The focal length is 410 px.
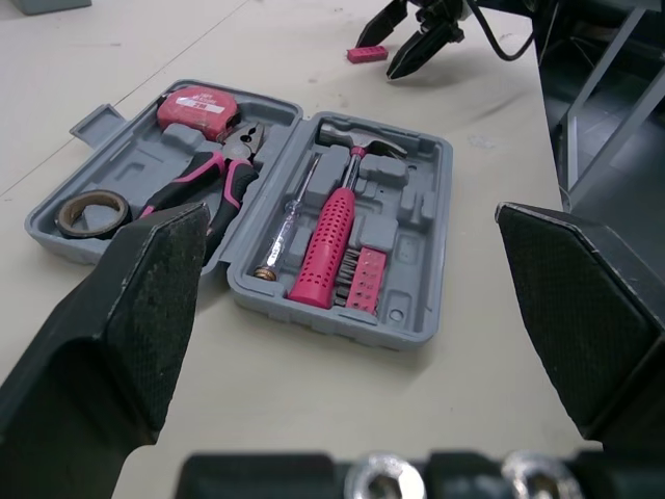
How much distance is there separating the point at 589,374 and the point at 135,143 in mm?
324

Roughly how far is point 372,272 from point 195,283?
0.516ft

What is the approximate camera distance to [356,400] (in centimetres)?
19.8

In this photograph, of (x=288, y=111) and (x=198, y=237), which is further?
(x=288, y=111)

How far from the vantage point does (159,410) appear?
0.07m

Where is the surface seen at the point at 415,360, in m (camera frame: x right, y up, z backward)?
(0.044, -0.059, -0.217)

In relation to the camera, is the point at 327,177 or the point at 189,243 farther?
the point at 327,177

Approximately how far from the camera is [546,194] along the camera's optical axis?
1.122ft

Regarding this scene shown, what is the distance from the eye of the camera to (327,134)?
1.083 ft

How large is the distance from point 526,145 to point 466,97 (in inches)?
3.53

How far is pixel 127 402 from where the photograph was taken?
2.46 inches

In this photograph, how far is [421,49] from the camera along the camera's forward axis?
1.350 ft

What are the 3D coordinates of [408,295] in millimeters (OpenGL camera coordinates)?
(45, -28, -243)

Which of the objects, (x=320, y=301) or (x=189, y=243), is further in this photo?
(x=320, y=301)

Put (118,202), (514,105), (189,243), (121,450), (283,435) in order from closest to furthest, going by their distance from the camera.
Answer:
(121,450) < (189,243) < (283,435) < (118,202) < (514,105)

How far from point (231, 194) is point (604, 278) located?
235 millimetres

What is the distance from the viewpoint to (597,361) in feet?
0.21

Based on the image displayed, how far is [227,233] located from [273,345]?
74 millimetres

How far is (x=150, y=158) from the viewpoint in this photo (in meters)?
0.31

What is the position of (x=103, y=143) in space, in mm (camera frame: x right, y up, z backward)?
(-163, 74, -290)

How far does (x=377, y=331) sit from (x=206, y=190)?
0.509ft

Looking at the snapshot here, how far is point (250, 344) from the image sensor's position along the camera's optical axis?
0.22m

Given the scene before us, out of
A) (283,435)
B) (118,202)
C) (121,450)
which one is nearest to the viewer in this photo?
(121,450)
